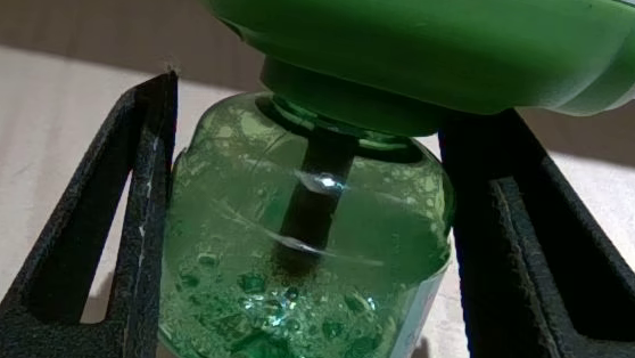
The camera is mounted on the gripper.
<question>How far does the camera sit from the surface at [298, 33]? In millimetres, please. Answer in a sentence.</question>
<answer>The surface at [298, 33] is at a depth of 87mm.</answer>
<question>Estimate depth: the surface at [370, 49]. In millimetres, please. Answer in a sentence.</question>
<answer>In this image, the depth of the surface at [370, 49] is roughly 87mm.</answer>
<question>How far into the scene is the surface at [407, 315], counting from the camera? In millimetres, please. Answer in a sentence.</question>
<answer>The z-distance from the camera to the surface at [407, 315] is 105mm.</answer>
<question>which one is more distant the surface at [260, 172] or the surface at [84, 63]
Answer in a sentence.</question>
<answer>As for the surface at [260, 172] and the surface at [84, 63], the farther away is the surface at [84, 63].</answer>
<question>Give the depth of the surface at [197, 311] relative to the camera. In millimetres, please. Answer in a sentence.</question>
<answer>As far as I can tell, the surface at [197, 311] is 102mm from the camera.</answer>
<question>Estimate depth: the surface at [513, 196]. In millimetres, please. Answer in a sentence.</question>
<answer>As far as I can tell, the surface at [513, 196] is 93mm from the camera.</answer>
